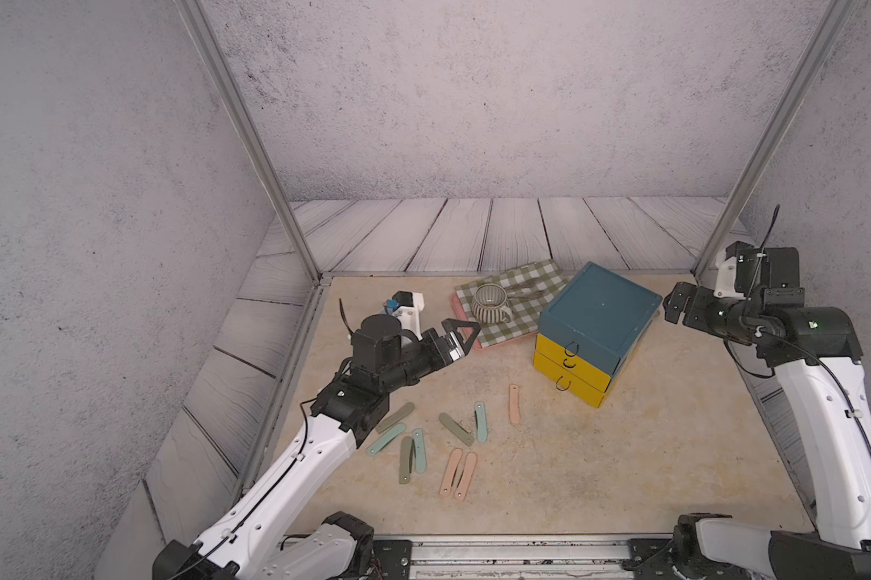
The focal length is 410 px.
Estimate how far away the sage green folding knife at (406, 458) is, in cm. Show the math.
Edge pixels: (403, 482), (408, 434)
Actual size ≈ 10.0 cm
Size in pixels = √((408 - 403)² + (482 - 434)²) = 48 px
Depth = focal length × actual size / size in pixels = 410 × 10.0 / 48 = 85.4 cm
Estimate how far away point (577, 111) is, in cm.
91.3
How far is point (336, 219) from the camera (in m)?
1.13
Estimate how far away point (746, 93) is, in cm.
87.8
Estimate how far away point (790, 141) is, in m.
0.90
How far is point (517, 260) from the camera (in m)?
1.24
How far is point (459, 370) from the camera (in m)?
1.02
